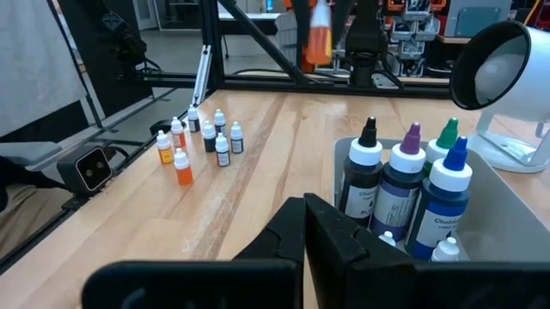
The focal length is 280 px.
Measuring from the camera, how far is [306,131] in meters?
0.496

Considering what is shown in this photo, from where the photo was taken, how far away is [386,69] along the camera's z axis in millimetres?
655

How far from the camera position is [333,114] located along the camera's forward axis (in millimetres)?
561

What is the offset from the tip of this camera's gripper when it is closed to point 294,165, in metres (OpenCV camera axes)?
(0.015, -0.005, 0.293)

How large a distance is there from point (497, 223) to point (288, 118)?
0.380 metres

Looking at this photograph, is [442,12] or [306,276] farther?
[442,12]

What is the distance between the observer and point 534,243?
186mm

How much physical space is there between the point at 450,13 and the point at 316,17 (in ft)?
7.245

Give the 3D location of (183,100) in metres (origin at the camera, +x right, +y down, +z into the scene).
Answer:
(-1.047, -0.620, 3.123)

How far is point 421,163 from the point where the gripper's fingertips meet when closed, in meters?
0.166

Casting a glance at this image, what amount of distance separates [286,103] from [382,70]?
249mm

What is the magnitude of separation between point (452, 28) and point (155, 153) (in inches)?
87.48

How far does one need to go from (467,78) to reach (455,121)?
0.220 meters

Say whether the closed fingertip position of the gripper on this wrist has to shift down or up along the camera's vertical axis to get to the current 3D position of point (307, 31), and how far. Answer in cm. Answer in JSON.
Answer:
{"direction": "up", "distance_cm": 11.4}

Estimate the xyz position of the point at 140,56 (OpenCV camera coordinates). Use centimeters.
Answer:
(-35.9, -26.3, 72.8)

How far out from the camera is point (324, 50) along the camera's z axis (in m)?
0.202

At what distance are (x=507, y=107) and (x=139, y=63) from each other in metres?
0.783

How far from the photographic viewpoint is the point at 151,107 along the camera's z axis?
297.3 cm

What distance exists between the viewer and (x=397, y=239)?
270 millimetres

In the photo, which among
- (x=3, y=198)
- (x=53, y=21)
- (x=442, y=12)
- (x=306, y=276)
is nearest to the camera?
(x=306, y=276)

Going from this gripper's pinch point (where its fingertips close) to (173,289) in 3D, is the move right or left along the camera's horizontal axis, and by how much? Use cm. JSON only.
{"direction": "left", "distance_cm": 2.4}

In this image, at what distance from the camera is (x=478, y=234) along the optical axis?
24.9cm

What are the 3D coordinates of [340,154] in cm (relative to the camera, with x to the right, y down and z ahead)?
(6.6, -0.1, 28.7)

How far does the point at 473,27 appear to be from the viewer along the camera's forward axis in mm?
1864

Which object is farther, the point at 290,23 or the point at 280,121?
the point at 290,23

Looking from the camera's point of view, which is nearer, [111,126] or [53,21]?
[53,21]

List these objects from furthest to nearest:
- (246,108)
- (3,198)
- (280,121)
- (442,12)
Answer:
(442,12) → (3,198) → (246,108) → (280,121)
